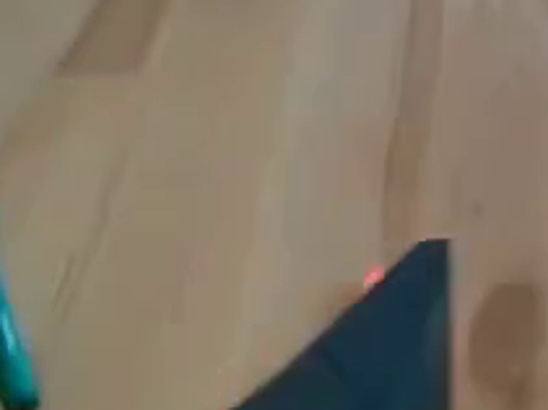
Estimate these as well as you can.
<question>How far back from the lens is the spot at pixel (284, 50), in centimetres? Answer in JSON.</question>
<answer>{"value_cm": 25.7}</answer>
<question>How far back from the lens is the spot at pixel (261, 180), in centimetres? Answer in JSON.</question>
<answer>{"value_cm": 22.9}</answer>
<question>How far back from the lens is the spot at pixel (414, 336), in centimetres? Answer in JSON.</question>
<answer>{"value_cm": 7.6}</answer>
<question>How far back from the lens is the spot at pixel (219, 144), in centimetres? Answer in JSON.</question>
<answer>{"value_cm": 24.1}</answer>
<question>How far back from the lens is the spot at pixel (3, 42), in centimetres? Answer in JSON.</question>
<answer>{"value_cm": 29.6}</answer>
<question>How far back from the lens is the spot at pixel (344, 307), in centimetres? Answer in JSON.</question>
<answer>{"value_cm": 20.0}</answer>
